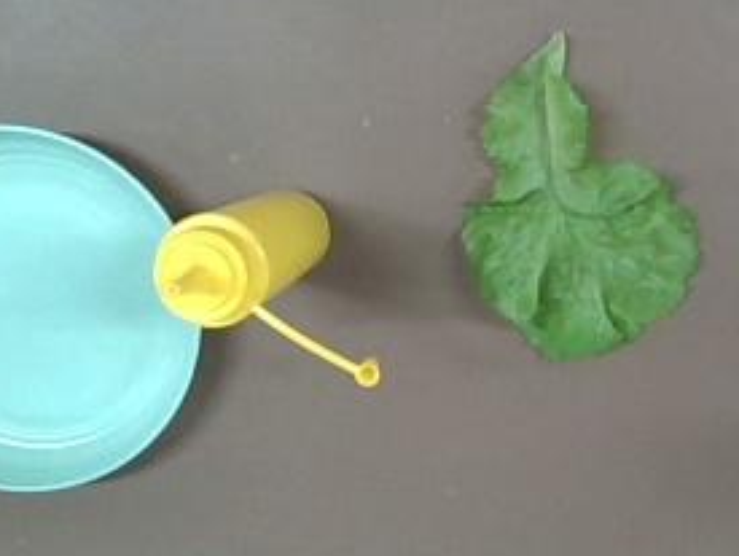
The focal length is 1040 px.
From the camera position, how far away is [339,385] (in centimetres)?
59.1

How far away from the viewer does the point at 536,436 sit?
0.58m

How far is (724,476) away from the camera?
0.56 metres

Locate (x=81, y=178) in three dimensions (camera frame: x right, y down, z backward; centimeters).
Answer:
(-14.9, -5.3, -57.8)

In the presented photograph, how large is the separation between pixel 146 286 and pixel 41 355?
0.07 m

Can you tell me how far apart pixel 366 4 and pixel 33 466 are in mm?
310

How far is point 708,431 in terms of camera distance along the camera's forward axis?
561 mm

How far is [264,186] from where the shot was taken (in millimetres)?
576

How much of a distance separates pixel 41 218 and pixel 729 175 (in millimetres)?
370

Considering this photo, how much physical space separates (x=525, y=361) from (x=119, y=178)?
236 mm

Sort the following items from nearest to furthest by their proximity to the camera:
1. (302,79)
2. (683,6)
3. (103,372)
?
1. (683,6)
2. (302,79)
3. (103,372)

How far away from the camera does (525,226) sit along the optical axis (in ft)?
1.79

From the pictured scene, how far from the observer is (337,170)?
569 mm

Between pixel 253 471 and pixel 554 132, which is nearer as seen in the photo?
pixel 554 132

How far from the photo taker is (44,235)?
23.30 inches

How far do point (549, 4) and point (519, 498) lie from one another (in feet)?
0.90

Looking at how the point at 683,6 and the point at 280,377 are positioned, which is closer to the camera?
the point at 683,6

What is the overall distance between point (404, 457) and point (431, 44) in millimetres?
229

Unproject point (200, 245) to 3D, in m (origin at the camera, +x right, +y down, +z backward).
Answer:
(-0.065, -0.013, -0.429)

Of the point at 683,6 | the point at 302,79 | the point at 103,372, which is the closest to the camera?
the point at 683,6

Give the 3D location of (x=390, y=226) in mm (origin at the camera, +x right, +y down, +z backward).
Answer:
(13, -28, -570)

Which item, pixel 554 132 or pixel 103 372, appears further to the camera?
pixel 103 372

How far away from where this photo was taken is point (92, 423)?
0.60 metres
